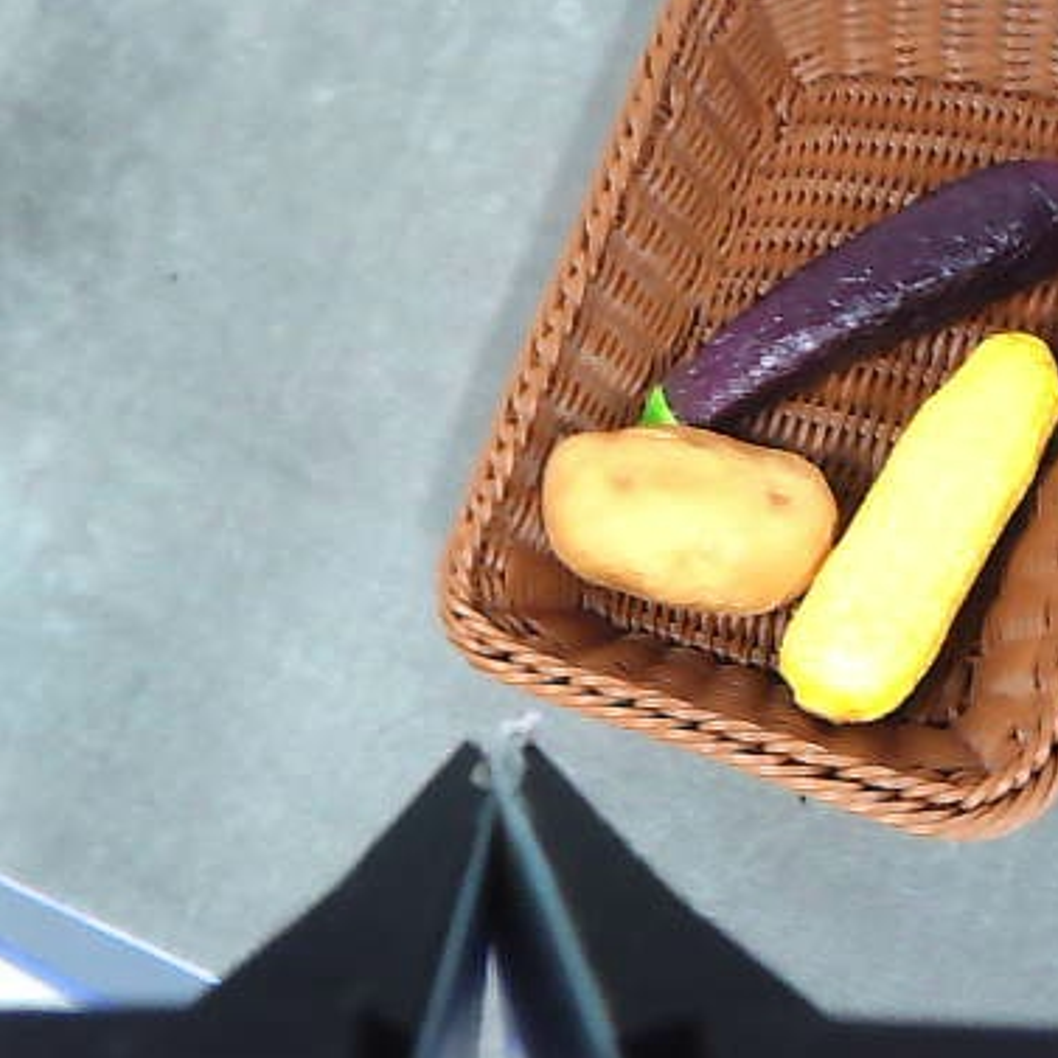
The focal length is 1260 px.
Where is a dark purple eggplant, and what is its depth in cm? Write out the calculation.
Pixel: (1000, 225)
Edges: (839, 248), (886, 347)
Span in pixels = √((886 - 839)² + (347 - 248)²) = 110 px
Real span ≈ 3.5 cm
Depth = focal length × real span / span in pixels = 1260 × 3.5 / 110 = 40.1 cm
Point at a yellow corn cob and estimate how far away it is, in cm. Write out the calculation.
Pixel: (868, 627)
Edges: (820, 713), (1035, 338)
Span in pixels = √((1035 - 820)² + (713 - 338)²) = 432 px
Real span ≈ 13.3 cm
Depth = focal length × real span / span in pixels = 1260 × 13.3 / 432 = 38.8 cm
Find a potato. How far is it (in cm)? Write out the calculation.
Pixel: (680, 514)
Edges: (542, 488), (828, 545)
Span in pixels = √((828 - 542)² + (545 - 488)²) = 292 px
Real span ≈ 8.9 cm
Depth = focal length × real span / span in pixels = 1260 × 8.9 / 292 = 38.4 cm
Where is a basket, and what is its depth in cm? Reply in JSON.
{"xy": [857, 49], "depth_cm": 46.6}
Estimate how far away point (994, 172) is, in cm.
40.1
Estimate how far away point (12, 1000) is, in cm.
45.9
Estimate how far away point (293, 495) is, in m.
0.502
